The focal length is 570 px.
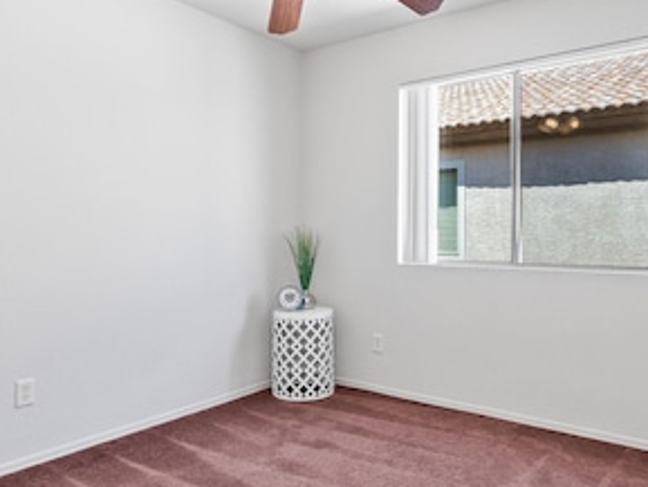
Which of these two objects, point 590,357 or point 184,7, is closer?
point 590,357

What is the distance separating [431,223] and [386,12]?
1.41 meters

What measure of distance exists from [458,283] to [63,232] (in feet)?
7.40

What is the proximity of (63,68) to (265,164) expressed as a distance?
146 centimetres

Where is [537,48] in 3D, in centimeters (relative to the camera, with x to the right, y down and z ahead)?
(124, -113, 316)

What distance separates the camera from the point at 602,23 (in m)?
2.90

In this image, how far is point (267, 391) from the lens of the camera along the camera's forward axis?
4018 mm

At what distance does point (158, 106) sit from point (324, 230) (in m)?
1.46

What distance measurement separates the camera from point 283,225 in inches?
166

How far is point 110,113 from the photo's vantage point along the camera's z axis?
3.18m

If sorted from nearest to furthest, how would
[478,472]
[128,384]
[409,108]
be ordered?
[478,472] → [128,384] → [409,108]

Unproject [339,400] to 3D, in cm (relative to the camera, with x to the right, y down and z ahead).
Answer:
(13, 104, 378)

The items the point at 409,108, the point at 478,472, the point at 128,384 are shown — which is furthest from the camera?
the point at 409,108

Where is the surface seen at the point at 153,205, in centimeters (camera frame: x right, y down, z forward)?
(-97, -23, 340)

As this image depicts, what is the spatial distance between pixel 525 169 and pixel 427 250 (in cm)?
86

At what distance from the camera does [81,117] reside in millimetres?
3059

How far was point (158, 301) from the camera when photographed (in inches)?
135

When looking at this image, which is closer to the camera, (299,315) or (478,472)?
(478,472)

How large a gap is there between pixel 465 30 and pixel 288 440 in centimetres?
266

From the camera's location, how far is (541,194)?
3458 mm

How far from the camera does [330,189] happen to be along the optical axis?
13.7ft

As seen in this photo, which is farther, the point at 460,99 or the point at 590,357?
the point at 460,99

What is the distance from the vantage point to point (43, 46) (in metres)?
2.91
